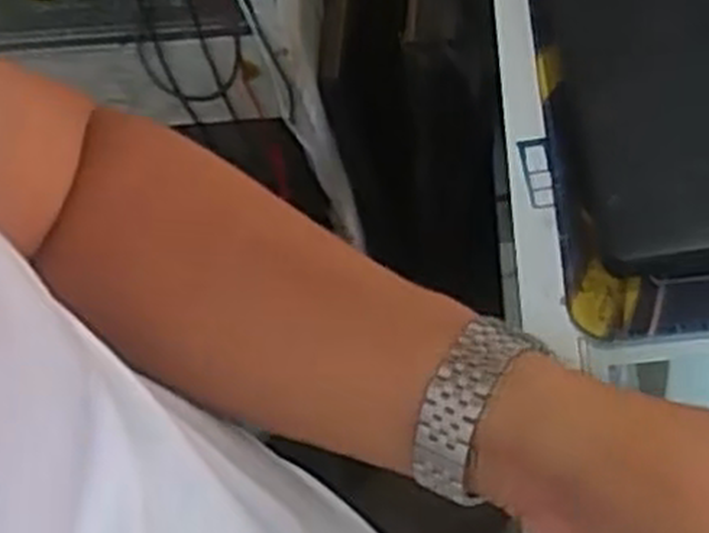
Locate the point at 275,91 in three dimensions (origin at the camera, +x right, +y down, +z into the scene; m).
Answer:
(-0.067, -0.161, 0.960)

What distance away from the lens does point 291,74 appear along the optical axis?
963 millimetres

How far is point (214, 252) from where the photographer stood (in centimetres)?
38.7

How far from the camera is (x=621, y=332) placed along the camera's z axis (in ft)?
1.449

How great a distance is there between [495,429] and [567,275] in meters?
0.150

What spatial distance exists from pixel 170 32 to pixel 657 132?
57.2cm

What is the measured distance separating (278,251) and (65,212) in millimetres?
79

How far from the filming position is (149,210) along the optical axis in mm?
394

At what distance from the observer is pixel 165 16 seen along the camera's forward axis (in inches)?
36.56

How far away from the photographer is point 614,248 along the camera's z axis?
43.6 cm

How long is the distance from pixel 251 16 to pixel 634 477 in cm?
70.6

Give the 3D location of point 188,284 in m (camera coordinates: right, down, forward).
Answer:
(-0.059, 0.007, 0.388)

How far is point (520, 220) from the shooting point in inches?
18.86

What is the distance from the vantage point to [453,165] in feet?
3.556

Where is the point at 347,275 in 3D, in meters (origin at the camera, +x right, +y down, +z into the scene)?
(-0.001, 0.004, 0.377)

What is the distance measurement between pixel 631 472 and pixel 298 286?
5.78 inches

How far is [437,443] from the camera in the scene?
1.112ft
